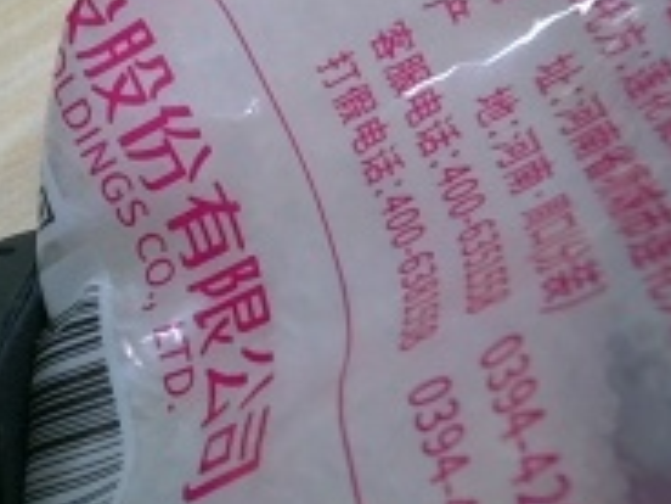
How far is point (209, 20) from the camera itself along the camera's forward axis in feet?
0.286

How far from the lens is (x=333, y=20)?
8.9cm

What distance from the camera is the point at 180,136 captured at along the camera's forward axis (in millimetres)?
87

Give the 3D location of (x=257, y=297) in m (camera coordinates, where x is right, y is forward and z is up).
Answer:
(-0.009, 0.085, -0.005)

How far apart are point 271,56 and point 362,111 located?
0.012 meters

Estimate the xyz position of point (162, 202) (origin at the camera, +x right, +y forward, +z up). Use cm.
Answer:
(-2.0, 8.8, 0.6)

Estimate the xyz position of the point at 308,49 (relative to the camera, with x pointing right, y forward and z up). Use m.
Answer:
(-0.003, 0.088, 0.022)

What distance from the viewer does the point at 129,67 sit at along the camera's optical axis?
0.088 metres

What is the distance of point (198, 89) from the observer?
0.286 feet

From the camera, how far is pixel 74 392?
0.084m

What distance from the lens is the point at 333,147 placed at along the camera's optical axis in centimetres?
8.7

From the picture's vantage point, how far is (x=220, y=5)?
87mm

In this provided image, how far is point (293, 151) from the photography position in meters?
0.088
